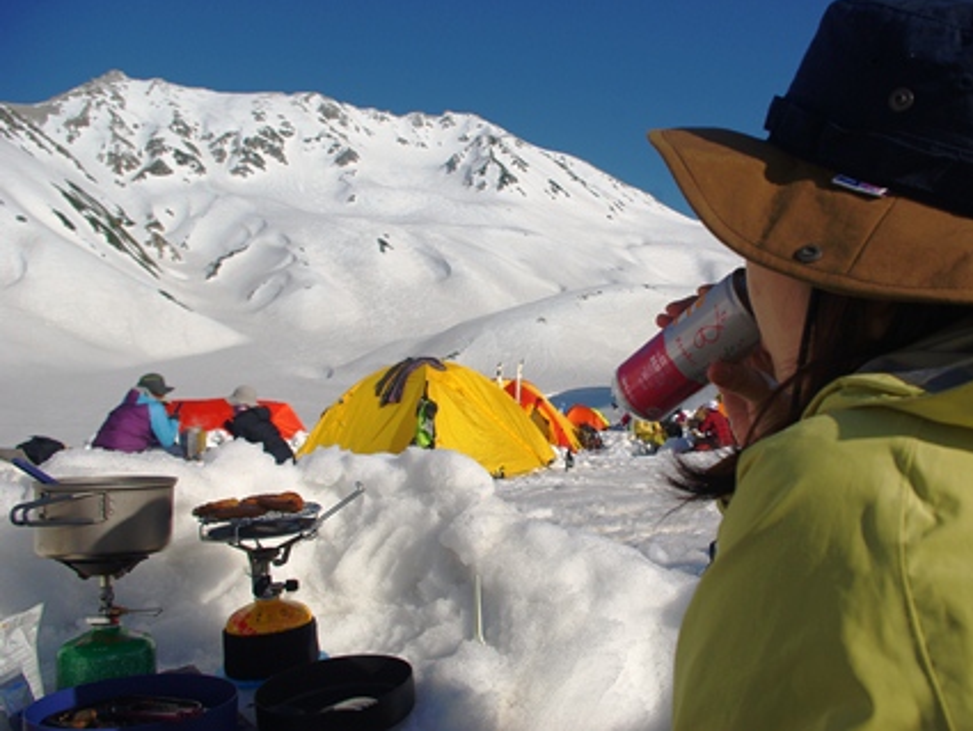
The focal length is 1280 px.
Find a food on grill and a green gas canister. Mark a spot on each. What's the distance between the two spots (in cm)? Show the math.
Food on grill: at (250, 507), depth ≈ 147.8 cm
Green gas canister: at (104, 656), depth ≈ 137.1 cm
Difference in the image plane ≈ 19.4 cm
Depth difference = 147.8 − 137.1 = 10.7 cm
Total distance = √(difference in the image plane² + depth difference²) = √(19.4² + 10.7²) = 22.2 cm
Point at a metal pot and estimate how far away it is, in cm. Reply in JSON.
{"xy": [99, 521], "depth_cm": 138.1}
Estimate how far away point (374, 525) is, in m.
1.720
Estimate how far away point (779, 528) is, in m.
0.850
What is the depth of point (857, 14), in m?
0.974
